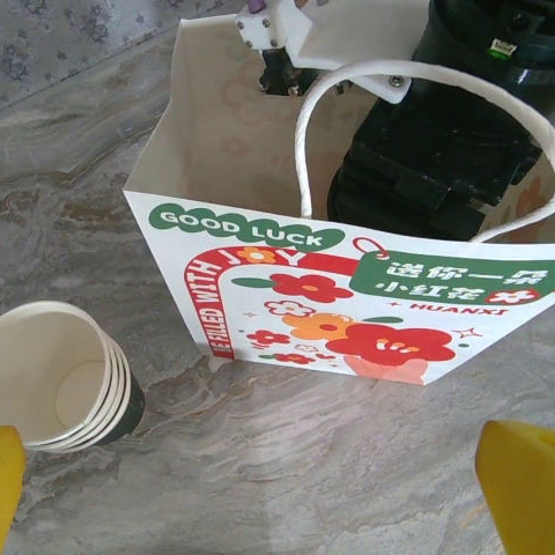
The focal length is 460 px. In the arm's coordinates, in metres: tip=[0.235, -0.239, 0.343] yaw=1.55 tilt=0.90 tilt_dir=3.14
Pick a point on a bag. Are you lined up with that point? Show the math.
Bag: at (274, 286)
Spot straight below the gripper: (255, 487)
Gap right in the picture ≈ 0.013 m
Gap up in the picture ≈ 0.100 m
Picture right, in the arm's axes = (cos(yaw), sin(yaw)) = (cos(1.55), sin(1.55)) = (0.021, 1.000)
Picture up, in the arm's axes = (-sin(yaw), cos(yaw)) = (-1.000, 0.021)
Move = gap right · picture right + gap up · picture up = 0.013 · (0.021, 1.000) + 0.100 · (-1.000, 0.021) = (-0.100, 0.015) m
Target = tip + move = (0.235, -0.239) + (-0.100, 0.015) = (0.135, -0.224) m
Distance to move = √((-0.100)² + 0.015²) = 0.101 m
Lined up (within 0.02 m)? 0.101 ≥ 0.02, so no
